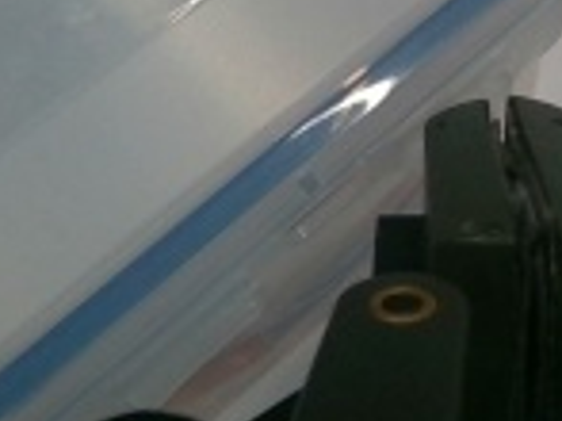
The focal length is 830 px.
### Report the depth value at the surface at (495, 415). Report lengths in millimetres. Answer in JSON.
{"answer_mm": 78}

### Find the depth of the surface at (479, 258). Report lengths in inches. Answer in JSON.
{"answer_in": 3.1}

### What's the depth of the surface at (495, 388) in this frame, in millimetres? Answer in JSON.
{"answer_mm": 78}

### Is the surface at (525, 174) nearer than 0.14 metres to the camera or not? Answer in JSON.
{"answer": true}

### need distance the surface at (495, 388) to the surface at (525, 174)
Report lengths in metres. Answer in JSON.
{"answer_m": 0.025}

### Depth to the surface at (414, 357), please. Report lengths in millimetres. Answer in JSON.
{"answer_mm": 66}

